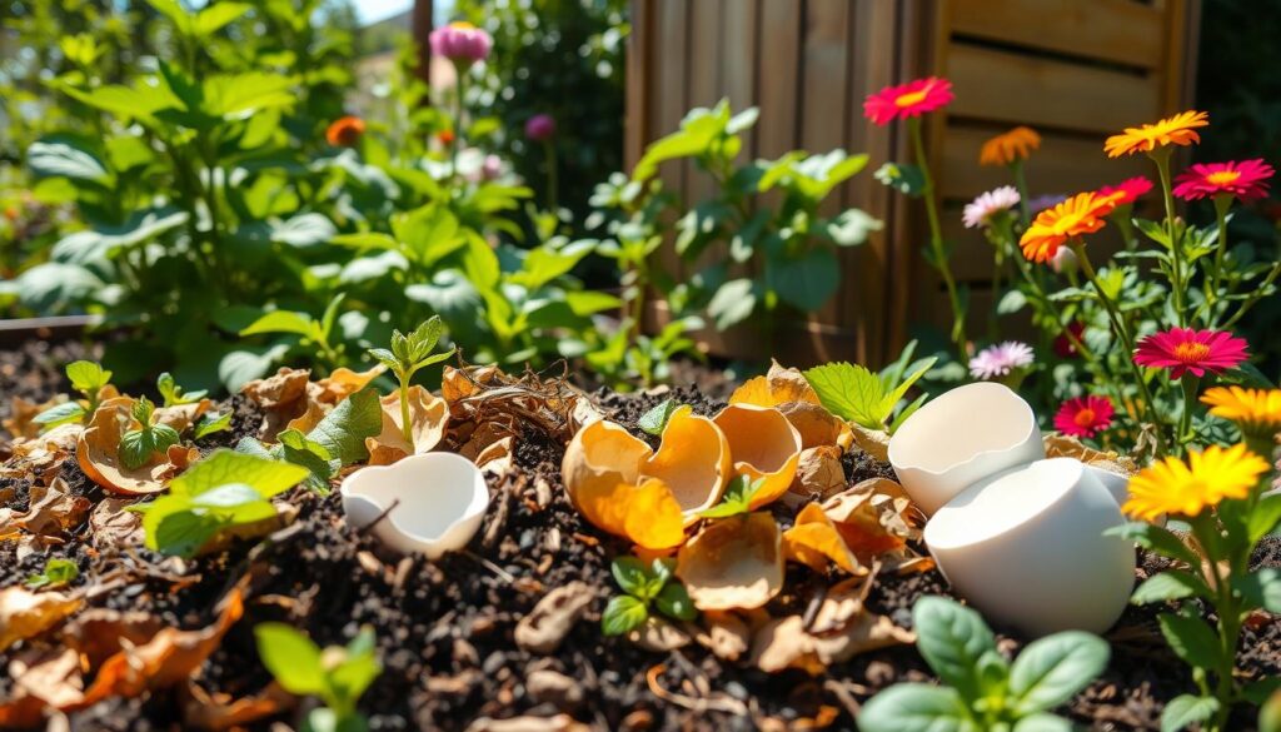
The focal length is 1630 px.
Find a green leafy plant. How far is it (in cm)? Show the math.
Pixel: (215, 501)
Edges: (146, 532), (299, 466)
Size in pixels = √((299 − 146)² + (532 − 466)²) = 167 px
True size ≈ 4.0 cm
Depth = focal length × true size ÷ size in pixels = 1630 × 4.0 ÷ 167 = 39.0 cm
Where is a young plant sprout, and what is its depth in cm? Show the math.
Pixel: (412, 362)
Edges: (405, 442), (432, 315)
Size in pixels = √((432 − 405)² + (442 − 315)²) = 130 px
True size ≈ 3.6 cm
Depth = focal length × true size ÷ size in pixels = 1630 × 3.6 ÷ 130 = 45.1 cm
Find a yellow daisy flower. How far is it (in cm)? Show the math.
Pixel: (1194, 482)
Edges: (1121, 507), (1266, 462)
Size in pixels = √((1266 − 1121)² + (507 − 462)²) = 152 px
True size ≈ 3.4 cm
Depth = focal length × true size ÷ size in pixels = 1630 × 3.4 ÷ 152 = 36.5 cm
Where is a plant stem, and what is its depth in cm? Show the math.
Pixel: (938, 240)
Edges: (912, 119), (963, 360)
Size in pixels = √((963 − 912)² + (360 − 119)²) = 246 px
True size ≈ 10.4 cm
Depth = focal length × true size ÷ size in pixels = 1630 × 10.4 ÷ 246 = 68.9 cm
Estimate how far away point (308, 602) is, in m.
0.379
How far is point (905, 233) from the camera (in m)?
0.812
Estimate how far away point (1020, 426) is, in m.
0.444
